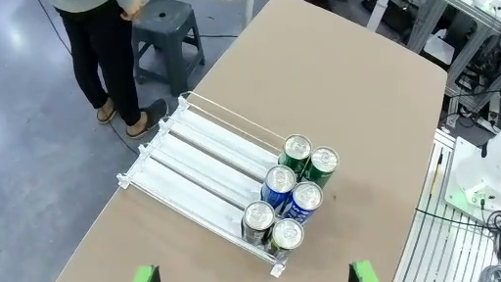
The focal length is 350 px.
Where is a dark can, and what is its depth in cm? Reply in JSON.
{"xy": [307, 196], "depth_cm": 58.6}
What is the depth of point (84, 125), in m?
1.756
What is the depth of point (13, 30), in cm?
204.9
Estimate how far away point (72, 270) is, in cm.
61.8
